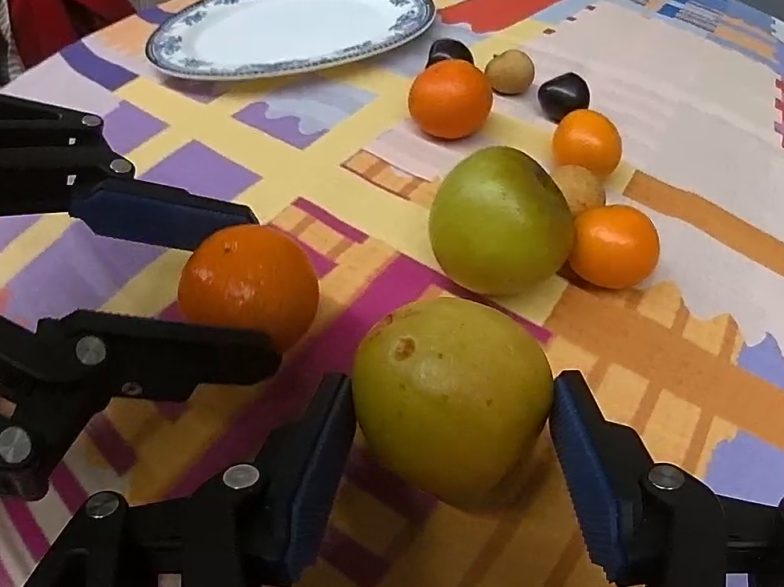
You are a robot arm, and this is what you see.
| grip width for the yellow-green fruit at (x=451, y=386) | 1.7 in |
